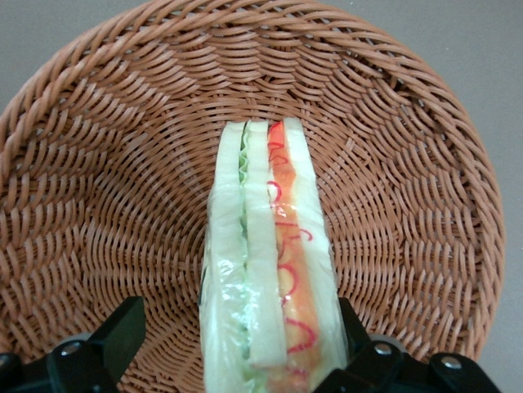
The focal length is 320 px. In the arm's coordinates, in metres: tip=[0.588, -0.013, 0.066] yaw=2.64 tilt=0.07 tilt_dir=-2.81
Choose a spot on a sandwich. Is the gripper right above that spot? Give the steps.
Sandwich: pixel (270, 269)
Going straight down, the gripper lands at: (240, 302)
Gap right in the picture ≈ 0.014 m
Gap up in the picture ≈ 0.028 m
Picture right, in the arm's axes = (cos(yaw), sin(yaw)) = (cos(2.64), sin(2.64)) = (-0.877, 0.481)
Picture up, in the arm's axes = (-sin(yaw), cos(yaw)) = (-0.481, -0.877)
Move = gap right × picture right + gap up × picture up = 0.014 × (-0.877, 0.481) + 0.028 × (-0.481, -0.877) = (-0.026, -0.018) m
New position = tip + move = (0.588, -0.013) + (-0.026, -0.018) = (0.562, -0.031) m
Length of the move = √((-0.026)² + (-0.018)²) = 0.032 m
Lined up (within 0.02 m)? 0.032 ≥ 0.02, so no
